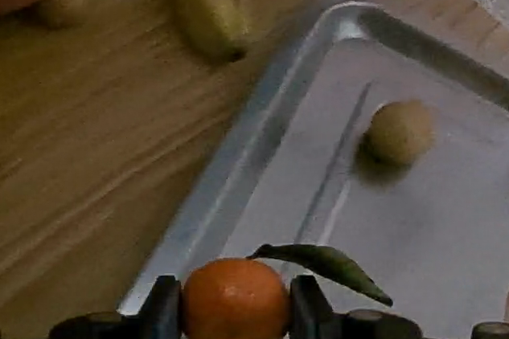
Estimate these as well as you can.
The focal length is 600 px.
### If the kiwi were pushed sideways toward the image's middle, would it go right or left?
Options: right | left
left

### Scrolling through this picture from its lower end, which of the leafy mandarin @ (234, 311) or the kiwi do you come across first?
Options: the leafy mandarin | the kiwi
the leafy mandarin

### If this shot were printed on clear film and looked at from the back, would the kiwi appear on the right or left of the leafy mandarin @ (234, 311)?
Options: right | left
left

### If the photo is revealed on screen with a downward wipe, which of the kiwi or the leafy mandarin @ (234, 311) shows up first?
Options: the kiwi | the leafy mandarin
the kiwi

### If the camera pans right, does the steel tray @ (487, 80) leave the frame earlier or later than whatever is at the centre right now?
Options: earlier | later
later

